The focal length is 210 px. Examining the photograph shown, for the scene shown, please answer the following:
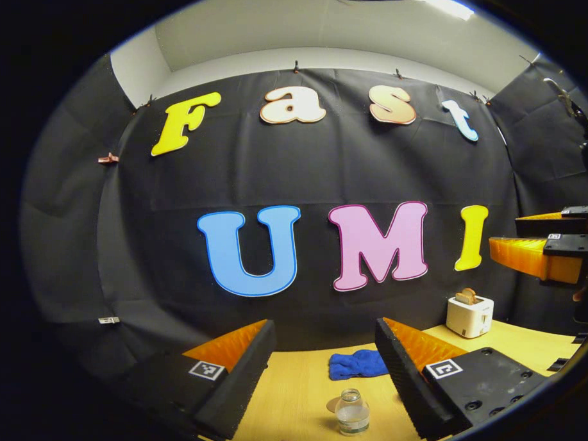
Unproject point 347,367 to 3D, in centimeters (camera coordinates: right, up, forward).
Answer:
(16.2, -58.4, 53.2)

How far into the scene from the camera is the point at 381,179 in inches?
25.06

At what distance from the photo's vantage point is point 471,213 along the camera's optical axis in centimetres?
60.4

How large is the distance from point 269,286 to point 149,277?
51.1cm

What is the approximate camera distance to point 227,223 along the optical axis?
62.6 cm

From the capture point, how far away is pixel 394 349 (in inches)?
3.32

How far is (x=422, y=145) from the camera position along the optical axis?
630 millimetres

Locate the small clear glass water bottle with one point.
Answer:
[352,411]

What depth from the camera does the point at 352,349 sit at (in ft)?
2.148

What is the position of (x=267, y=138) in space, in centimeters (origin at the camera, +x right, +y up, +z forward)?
(-10.0, 31.5, 65.8)

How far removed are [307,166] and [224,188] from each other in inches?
11.00

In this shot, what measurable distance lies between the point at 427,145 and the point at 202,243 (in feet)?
2.968

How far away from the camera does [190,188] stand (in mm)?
643

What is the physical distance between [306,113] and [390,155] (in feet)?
1.136

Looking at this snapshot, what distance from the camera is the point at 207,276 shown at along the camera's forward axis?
0.635 meters
